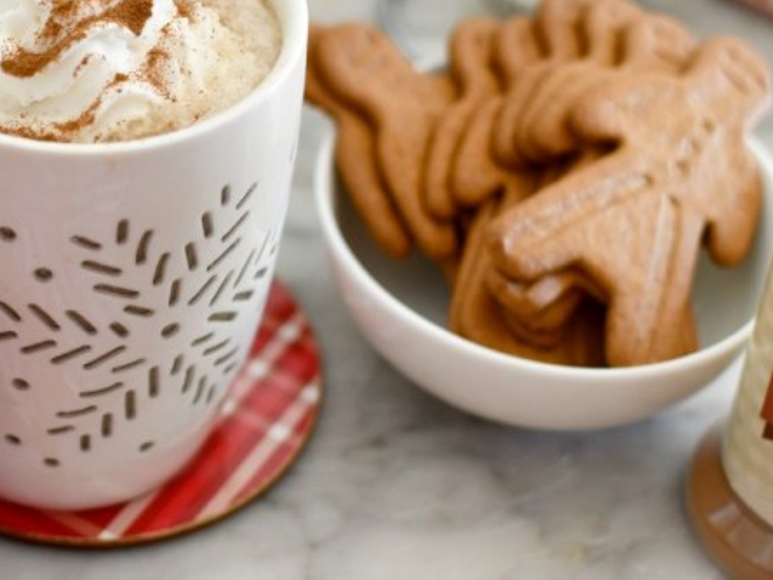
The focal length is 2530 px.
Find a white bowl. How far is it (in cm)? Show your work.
Pixel: (526, 382)
Edges: (349, 309), (742, 343)
Size in pixels = sqrt((742 - 349)^2 + (343 - 309)^2) = 394 px
Physical size ≈ 8.7 cm
Distance from the camera = focal length * physical size / size in pixels = 2530 * 8.7 / 394 = 55.9 cm
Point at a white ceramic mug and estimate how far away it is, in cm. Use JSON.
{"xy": [70, 234], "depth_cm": 49.1}
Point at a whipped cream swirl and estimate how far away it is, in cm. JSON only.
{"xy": [73, 32], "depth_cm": 50.4}
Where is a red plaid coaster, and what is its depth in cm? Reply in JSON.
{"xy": [187, 495], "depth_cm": 56.0}
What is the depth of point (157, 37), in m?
0.51
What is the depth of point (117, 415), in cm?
53.1
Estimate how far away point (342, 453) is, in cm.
57.7
